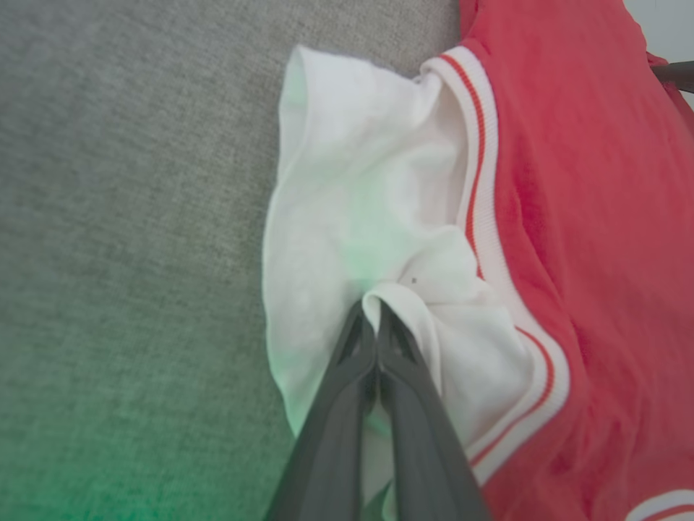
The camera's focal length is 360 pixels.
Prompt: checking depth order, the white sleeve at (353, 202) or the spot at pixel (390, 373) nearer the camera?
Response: The spot at pixel (390, 373).

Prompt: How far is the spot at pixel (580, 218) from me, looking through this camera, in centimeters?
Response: 14.1 cm.

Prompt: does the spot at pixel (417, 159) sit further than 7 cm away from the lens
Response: Yep.

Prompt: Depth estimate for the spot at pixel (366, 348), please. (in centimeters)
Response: 7.8 cm.

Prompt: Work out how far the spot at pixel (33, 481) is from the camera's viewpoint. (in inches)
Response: 2.7 in.

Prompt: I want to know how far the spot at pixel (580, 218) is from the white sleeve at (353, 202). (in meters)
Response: 0.109 m.

